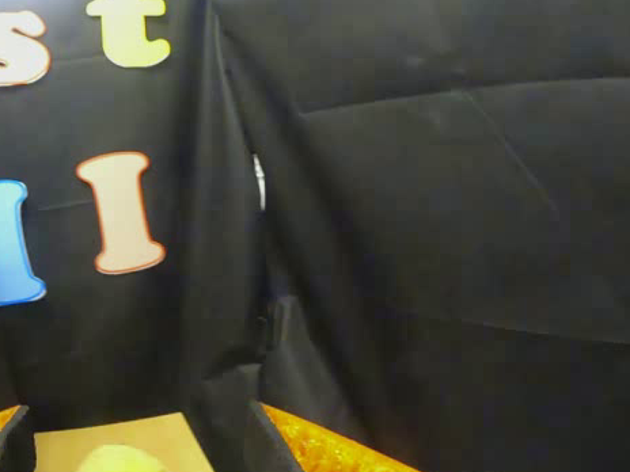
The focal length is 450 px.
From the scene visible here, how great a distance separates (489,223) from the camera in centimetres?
58.1

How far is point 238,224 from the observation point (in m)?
0.954

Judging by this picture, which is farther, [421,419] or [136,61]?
[136,61]

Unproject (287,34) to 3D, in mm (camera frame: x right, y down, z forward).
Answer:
(-22, -444, 780)

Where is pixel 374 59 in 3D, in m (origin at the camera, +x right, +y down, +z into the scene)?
(0.120, -0.318, 0.663)

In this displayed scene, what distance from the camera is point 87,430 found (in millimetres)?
727

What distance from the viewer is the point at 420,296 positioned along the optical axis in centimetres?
67.2

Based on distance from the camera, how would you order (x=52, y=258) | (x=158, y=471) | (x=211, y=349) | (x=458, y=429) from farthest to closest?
(x=211, y=349)
(x=52, y=258)
(x=458, y=429)
(x=158, y=471)

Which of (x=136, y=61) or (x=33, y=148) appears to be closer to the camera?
(x=33, y=148)

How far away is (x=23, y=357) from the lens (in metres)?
0.714

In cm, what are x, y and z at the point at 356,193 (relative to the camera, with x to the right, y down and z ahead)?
(7.2, -7.9, 73.2)

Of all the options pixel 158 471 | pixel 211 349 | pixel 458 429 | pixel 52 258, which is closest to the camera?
pixel 158 471

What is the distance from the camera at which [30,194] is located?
2.322ft

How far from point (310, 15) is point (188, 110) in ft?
1.269

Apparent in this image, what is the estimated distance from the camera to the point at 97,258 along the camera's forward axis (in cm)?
80.7

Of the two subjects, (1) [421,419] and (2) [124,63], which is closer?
(1) [421,419]

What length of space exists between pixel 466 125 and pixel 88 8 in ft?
2.707

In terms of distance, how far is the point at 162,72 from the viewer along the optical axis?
88.2 cm

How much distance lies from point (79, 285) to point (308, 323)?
497 mm

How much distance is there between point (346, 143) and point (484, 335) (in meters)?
0.411

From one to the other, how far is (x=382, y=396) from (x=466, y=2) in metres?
0.728

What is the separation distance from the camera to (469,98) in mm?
572

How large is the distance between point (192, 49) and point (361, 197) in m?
0.592
